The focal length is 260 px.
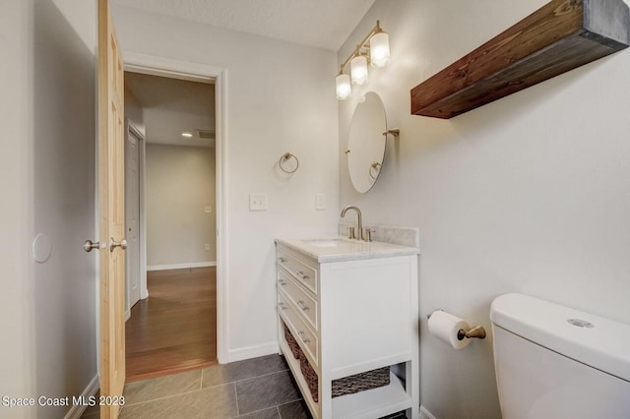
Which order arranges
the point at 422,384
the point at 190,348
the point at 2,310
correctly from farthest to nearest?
the point at 190,348
the point at 422,384
the point at 2,310

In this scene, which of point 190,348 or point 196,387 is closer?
point 196,387

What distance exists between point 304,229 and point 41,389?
159 centimetres

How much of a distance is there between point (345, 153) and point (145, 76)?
199 centimetres

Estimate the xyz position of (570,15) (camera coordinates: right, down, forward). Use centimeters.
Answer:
(61, -46, 62)

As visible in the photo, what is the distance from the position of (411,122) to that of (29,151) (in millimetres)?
1737

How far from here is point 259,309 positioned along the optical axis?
197 centimetres

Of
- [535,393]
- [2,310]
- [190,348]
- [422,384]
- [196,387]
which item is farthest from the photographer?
[190,348]

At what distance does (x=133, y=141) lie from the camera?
2.85 meters

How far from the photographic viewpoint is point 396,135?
1481mm

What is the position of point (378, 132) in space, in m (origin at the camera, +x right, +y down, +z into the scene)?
(0.39, -0.48, 1.61)

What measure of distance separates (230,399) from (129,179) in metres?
2.37

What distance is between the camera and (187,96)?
2.88 m

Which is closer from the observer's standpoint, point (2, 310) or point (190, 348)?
point (2, 310)

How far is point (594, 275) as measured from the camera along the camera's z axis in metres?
0.72

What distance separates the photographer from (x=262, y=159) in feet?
6.49

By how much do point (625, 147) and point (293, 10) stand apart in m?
1.84

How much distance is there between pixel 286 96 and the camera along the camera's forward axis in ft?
6.73

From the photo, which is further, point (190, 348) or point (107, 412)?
point (190, 348)

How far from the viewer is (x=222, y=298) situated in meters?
1.87

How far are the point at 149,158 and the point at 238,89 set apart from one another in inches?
147

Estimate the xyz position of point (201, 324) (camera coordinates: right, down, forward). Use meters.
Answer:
(-1.10, 1.11, 2.51)

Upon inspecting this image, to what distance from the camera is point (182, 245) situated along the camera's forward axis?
195 inches
